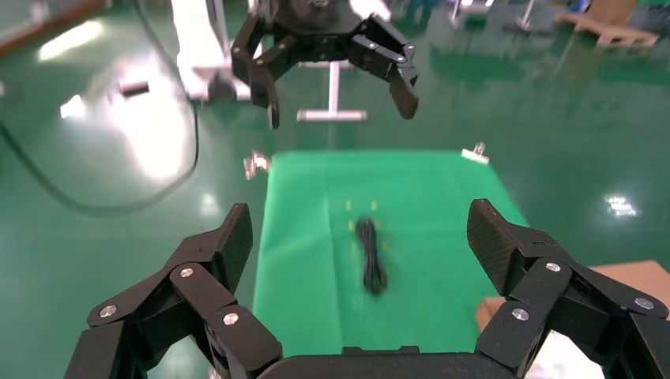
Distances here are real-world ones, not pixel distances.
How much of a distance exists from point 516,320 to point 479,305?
1.983 feet

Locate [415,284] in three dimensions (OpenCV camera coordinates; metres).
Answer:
(0.147, 0.171, 0.644)

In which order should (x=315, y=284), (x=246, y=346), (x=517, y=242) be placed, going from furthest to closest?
(x=315, y=284), (x=517, y=242), (x=246, y=346)

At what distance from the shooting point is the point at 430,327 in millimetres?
582

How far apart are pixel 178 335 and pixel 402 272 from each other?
600 millimetres

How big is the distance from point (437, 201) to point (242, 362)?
798 mm

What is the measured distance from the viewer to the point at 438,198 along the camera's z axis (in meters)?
0.832

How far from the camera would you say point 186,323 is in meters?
0.099

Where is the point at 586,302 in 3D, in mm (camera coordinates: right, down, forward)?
(68, 30, 93)

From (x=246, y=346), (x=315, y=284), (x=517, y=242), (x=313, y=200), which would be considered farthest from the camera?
(x=313, y=200)

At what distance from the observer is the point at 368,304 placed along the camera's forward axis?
0.607 metres

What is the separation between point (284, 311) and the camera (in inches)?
22.96

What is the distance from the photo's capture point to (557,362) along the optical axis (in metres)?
0.546

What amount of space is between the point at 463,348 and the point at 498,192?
44.9 centimetres

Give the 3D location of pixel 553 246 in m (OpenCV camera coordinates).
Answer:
(0.070, 0.017, 0.111)

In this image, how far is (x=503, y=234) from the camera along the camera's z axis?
119 millimetres

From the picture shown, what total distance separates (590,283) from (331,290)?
1.816ft

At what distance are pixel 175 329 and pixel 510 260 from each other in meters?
0.106

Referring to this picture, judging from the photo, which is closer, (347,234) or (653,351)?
(653,351)

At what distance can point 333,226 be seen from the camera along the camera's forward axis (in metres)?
0.741

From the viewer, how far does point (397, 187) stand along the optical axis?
2.792 feet

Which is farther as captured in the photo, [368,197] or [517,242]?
[368,197]
